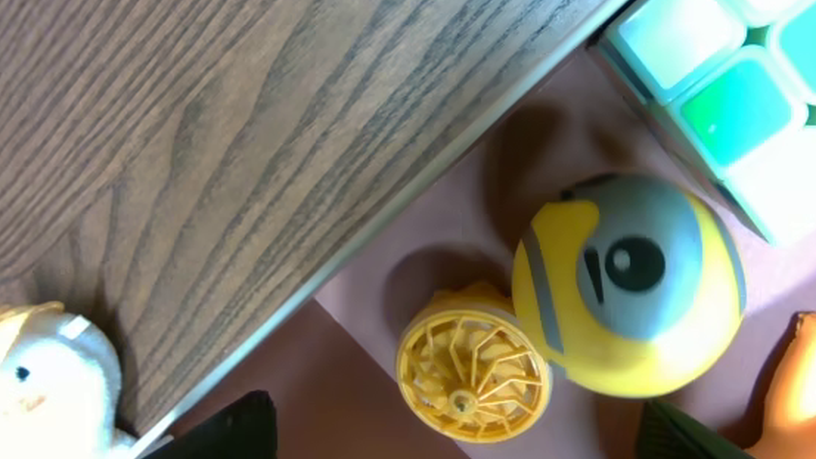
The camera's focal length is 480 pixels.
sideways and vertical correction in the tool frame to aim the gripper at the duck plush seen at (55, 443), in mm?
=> 159 mm left / 80 mm down
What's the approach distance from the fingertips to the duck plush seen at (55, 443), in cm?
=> 6.2 cm
